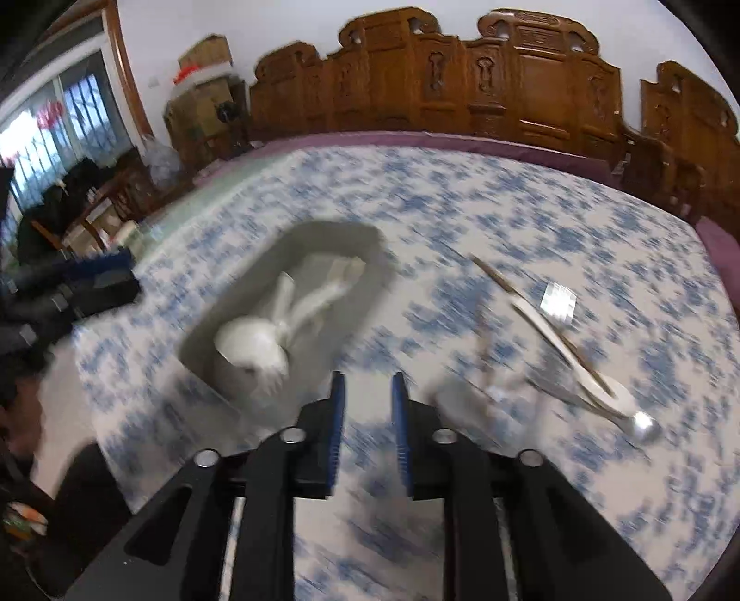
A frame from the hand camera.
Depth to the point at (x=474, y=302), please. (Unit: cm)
From the lens, the point at (x=474, y=302) is about 26.1 cm away.
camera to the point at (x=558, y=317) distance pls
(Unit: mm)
The point at (x=558, y=317) is at a depth of 229 mm.
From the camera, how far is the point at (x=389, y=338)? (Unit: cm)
The depth of the point at (x=389, y=338) is 25.1 cm.
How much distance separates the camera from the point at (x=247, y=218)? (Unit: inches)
The range from the camera to the point at (x=247, y=218) is 18.9 in.
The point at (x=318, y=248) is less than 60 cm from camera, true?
yes
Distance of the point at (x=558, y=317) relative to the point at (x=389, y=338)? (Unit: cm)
Taking depth into account, the point at (x=389, y=338) and the point at (x=558, y=317) are 16.6 cm apart.
